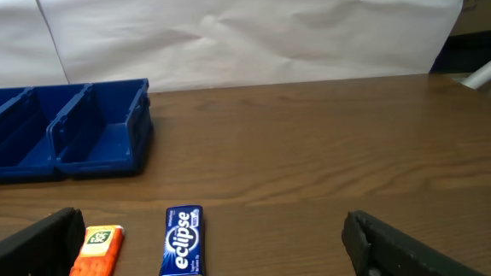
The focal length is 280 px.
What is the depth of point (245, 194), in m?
0.340
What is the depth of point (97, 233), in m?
0.279
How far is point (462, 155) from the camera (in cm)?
38.4
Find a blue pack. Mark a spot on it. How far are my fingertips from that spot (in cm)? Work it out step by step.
Where the fingertips would meet: pixel (217, 210), depth ≈ 9.9 cm
Blue pack: pixel (184, 237), depth ≈ 26.4 cm
Forward = object depth - fingertip depth = 26.4 - 9.9 = 16.5 cm
Right of the fingertips ≈ -3.0 cm
Down from the fingertips ≈ 7.6 cm
Distance = √(forward² + right² + down²) = √(16.5² + (-3.0)² + 7.6²) = 18.4 cm
